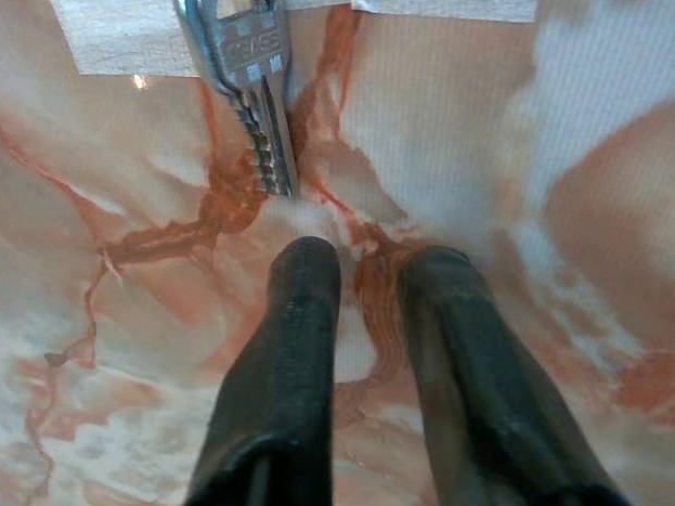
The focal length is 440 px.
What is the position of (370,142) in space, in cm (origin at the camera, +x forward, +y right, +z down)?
(9.8, 0.7, -2.5)

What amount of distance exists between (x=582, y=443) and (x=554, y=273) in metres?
0.049

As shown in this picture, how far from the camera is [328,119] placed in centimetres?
9.6

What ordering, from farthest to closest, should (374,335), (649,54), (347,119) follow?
(374,335), (347,119), (649,54)

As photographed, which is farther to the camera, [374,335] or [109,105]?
[374,335]

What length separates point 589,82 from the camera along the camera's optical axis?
3.11 inches

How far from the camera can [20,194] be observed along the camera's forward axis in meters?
0.131

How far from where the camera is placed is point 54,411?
0.663 ft

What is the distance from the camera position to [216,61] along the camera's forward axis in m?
0.079

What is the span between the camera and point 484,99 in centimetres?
8.6

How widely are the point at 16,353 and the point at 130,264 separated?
0.286 feet

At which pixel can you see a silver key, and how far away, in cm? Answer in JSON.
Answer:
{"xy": [252, 90], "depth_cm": 8.6}

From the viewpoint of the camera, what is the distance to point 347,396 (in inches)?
5.65

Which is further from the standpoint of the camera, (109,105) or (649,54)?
(109,105)

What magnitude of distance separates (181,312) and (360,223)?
72 millimetres

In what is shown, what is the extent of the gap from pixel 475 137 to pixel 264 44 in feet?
0.150

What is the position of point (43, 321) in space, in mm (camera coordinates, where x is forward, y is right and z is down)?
(163, -108, 25)

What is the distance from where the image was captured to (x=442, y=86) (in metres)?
0.087
